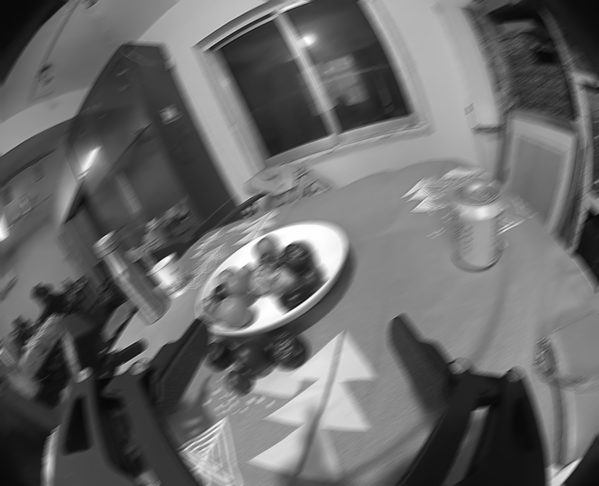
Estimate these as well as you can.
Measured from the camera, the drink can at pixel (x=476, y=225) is 19 cm away.
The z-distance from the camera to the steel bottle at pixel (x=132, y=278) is 39 cm.
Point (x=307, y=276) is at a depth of 30 cm.
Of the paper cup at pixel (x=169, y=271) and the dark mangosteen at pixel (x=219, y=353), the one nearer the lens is the dark mangosteen.
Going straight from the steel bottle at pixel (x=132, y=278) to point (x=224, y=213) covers 110 cm.
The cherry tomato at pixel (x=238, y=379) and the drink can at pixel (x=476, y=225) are 31 cm apart.
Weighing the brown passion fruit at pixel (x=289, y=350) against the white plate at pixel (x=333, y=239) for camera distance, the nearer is the brown passion fruit.
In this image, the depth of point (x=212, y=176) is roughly 139 cm.
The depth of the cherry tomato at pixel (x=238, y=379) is 22 cm.
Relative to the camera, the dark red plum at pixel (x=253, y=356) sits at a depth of 23 cm.
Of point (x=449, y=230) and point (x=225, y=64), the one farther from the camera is point (x=225, y=64).
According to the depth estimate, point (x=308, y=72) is 108 cm from the camera.
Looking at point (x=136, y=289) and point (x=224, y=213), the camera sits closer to point (x=136, y=289).
